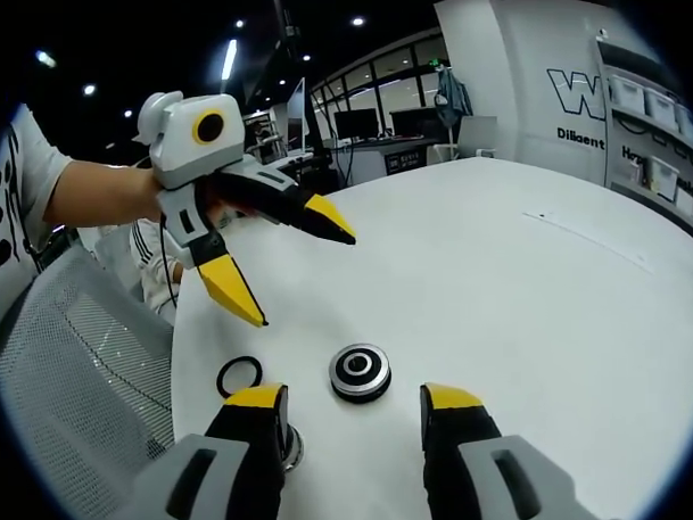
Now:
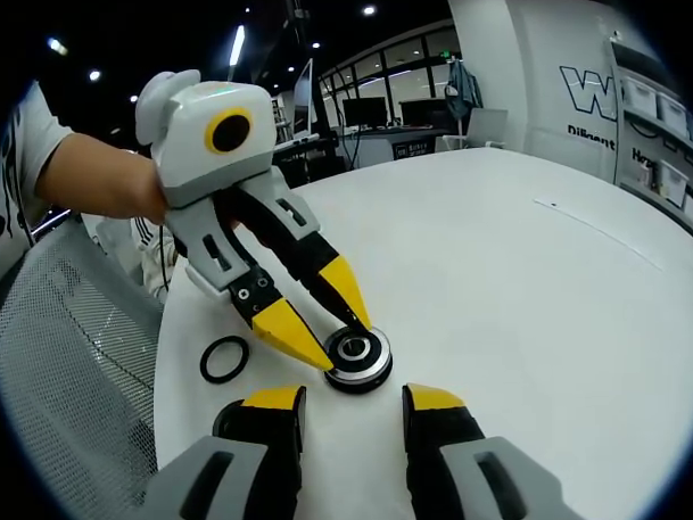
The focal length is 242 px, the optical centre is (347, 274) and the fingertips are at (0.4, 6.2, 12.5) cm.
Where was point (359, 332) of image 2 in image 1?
[361, 350]
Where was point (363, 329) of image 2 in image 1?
[364, 347]
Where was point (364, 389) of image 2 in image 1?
[367, 399]
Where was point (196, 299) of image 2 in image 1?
[205, 316]
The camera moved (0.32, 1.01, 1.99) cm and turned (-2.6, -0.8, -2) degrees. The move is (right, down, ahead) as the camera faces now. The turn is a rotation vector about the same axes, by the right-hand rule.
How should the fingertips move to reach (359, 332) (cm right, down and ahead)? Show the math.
In image 1: (361, 350)
Lens distortion: small
With the camera's turn undone = (361, 350) rotated by (2.6, 0.8, 2) degrees = (362, 339)
Disparity in y = 339 − 332 = 7 px, too small to triangulate
Estimated depth ≈ 13.9 cm
Right of the camera = (x − centre x) × depth / focal length = (359 − 347) × 13.9 / 242 = 0.7 cm
Down from the camera = (y − centre y) × depth / focal length = (332 − 274) × 13.9 / 242 = 3.3 cm
From the fingertips = (right, down, depth) − fingertips = (0.7, 3.3, 13.9) − (0.4, 6.2, 12.5) = (0.3, -2.9, 1.4) cm
Is that point where the fingertips would close? no
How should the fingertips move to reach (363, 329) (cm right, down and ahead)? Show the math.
In image 1: (364, 347)
Lens distortion: small
With the camera's turn undone = (364, 347) rotated by (2.6, 0.8, 2) degrees = (365, 336)
Disparity in y = 336 − 329 = 7 px, too small to triangulate
Estimated depth ≈ 13.7 cm
Right of the camera = (x − centre x) × depth / focal length = (363 − 347) × 13.7 / 242 = 0.9 cm
Down from the camera = (y − centre y) × depth / focal length = (329 − 274) × 13.7 / 242 = 3.1 cm
From the fingertips = (right, down, depth) − fingertips = (0.9, 3.1, 13.7) − (0.4, 6.2, 12.5) = (0.5, -3.1, 1.2) cm
Is that point where the fingertips would close? no
